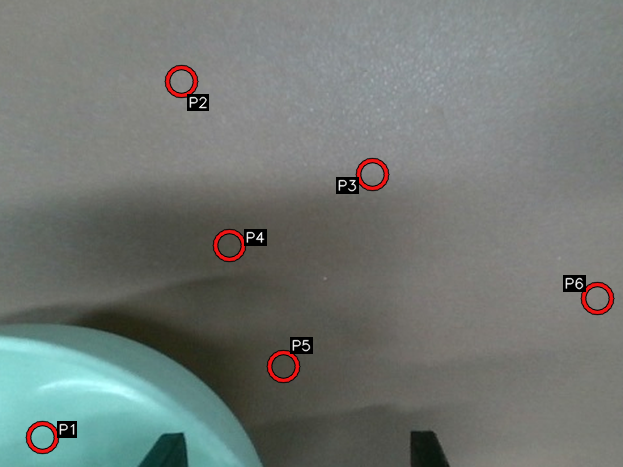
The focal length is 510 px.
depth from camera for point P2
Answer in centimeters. 15.1
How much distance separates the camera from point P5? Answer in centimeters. 16.5
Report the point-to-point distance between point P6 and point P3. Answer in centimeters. 8.5
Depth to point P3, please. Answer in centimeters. 15.5
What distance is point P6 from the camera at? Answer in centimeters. 16.0
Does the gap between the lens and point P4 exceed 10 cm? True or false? True.
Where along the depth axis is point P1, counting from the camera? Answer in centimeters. 16.1
